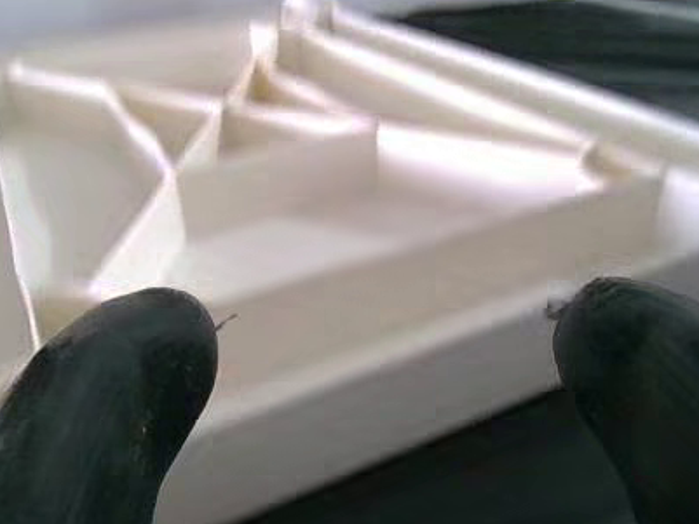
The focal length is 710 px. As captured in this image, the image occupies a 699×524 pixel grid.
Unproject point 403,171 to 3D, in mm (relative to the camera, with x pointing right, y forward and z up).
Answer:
(25, 337, 43)

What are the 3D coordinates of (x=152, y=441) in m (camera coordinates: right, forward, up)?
(-0.022, 0.077, -0.020)

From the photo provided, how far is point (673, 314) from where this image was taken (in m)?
0.081

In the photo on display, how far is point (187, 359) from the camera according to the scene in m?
0.086

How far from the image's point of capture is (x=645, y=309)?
85 millimetres

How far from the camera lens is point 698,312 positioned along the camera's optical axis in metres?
0.080

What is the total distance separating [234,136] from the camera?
1.212 feet

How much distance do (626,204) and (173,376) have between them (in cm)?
23.4

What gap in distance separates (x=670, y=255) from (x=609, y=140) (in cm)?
14.4

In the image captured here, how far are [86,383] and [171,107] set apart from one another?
332mm

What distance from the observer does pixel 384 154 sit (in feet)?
1.113

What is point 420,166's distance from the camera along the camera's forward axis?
33.0cm

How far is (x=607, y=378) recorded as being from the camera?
8.8cm

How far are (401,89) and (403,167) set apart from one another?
11.1cm

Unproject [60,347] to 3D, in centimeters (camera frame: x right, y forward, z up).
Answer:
(-3.1, 7.4, -0.9)

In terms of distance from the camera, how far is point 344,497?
7.30 inches
